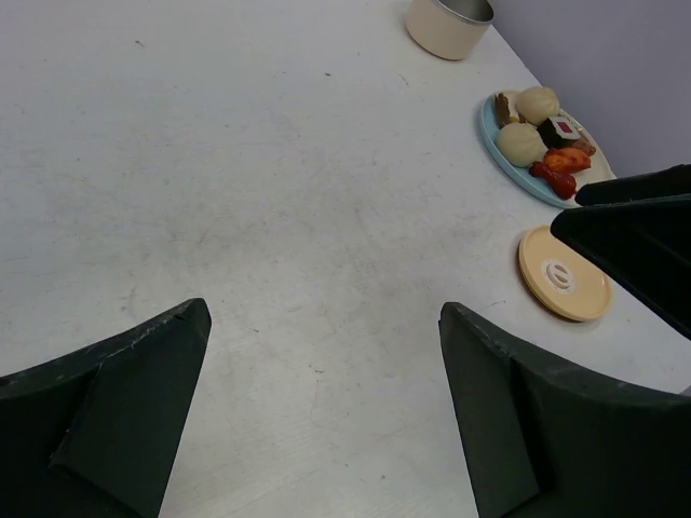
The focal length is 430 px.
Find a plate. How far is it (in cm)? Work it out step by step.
Pixel: (567, 283)
Edge pixels: (520, 244), (604, 313)
Apparent size = sqrt((604 - 520)**2 + (313 - 244)**2) = 109 px
Real size ~ 11.4 cm
Distance from the camera = focal length * real size / apparent size = 430 * 11.4 / 109 = 45.0 cm
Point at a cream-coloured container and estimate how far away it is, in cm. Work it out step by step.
Pixel: (447, 27)
Edge pixels: (408, 30), (485, 30)
Apparent size = 485 - 408 = 77 px
Real size ~ 10.6 cm
Distance from the camera = focal length * real size / apparent size = 430 * 10.6 / 77 = 59.2 cm
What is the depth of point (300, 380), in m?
0.315
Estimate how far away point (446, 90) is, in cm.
57.7
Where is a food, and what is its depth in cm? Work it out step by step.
Pixel: (519, 142)
Edge pixels: (509, 124), (530, 163)
Apparent size = sqrt((530 - 509)**2 + (163 - 124)**2) = 44 px
Real size ~ 5.5 cm
Distance from the camera = focal length * real size / apparent size = 430 * 5.5 / 44 = 53.8 cm
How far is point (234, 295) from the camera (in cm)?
33.1
